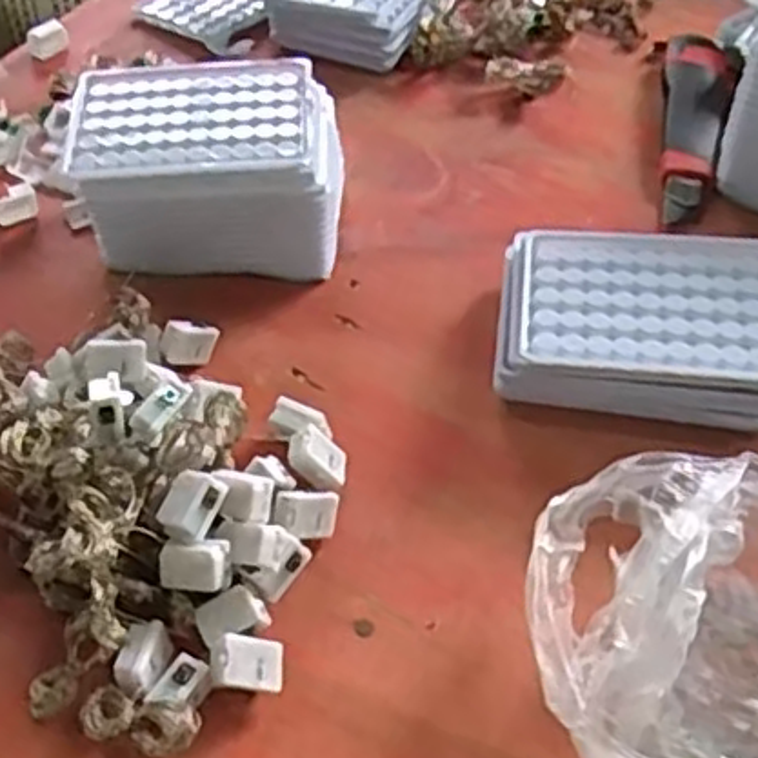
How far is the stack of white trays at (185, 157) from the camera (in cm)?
56.7
